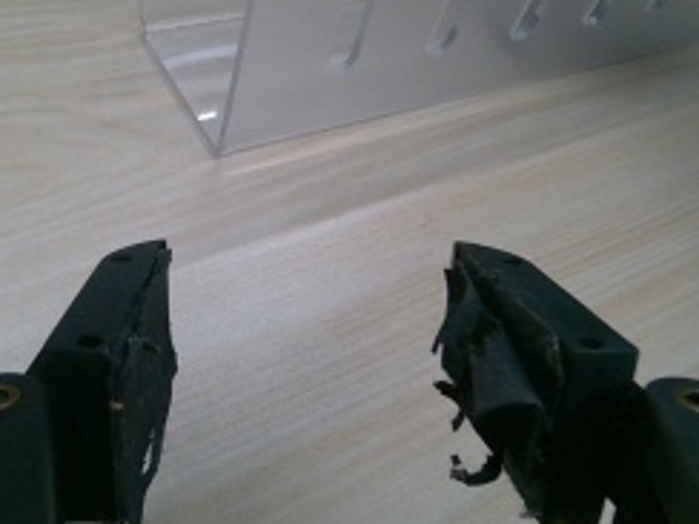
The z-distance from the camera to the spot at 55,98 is 189 millimeters.
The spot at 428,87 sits 229 millimeters from the camera.
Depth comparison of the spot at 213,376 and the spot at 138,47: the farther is the spot at 138,47.
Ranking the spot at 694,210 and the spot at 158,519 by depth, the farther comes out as the spot at 694,210.
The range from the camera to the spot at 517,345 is 89 millimeters.
